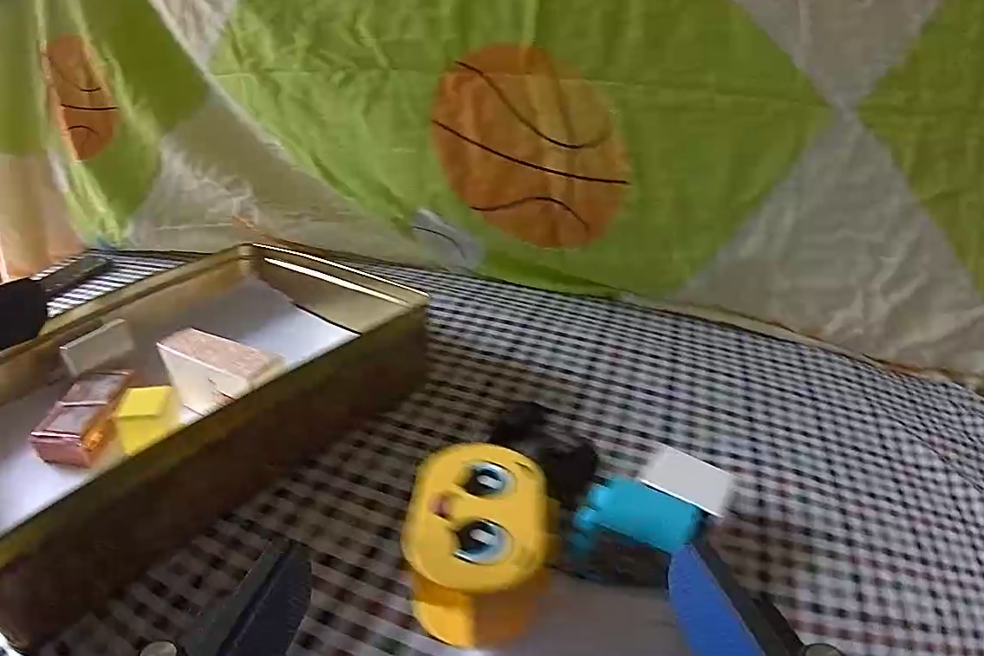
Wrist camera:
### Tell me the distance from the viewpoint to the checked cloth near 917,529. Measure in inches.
9.0 inches

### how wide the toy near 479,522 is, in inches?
1.6 inches

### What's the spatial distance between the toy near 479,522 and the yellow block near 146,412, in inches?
6.9 inches

